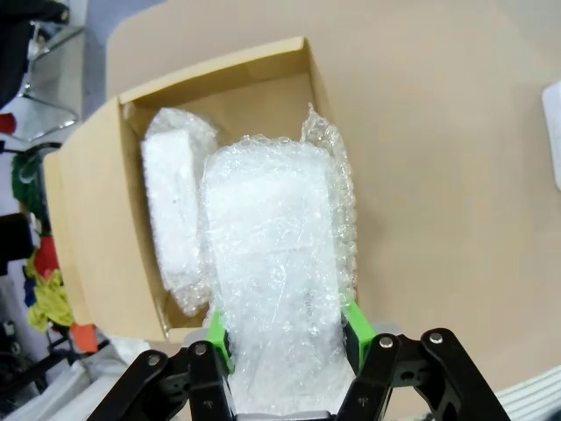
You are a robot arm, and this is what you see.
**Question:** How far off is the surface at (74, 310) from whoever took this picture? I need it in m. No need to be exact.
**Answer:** 0.35

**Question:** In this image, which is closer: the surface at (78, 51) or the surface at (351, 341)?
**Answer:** surface at (351, 341)

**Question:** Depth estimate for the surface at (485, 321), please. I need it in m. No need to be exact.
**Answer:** 0.32

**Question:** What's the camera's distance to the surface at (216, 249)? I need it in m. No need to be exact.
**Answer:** 0.12

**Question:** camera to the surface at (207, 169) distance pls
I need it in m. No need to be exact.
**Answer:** 0.12

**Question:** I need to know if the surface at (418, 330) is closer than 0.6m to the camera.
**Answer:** Yes

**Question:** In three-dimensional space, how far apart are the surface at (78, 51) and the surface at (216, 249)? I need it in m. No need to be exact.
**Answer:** 1.87

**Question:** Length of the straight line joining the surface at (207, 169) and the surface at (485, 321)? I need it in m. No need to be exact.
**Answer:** 0.37

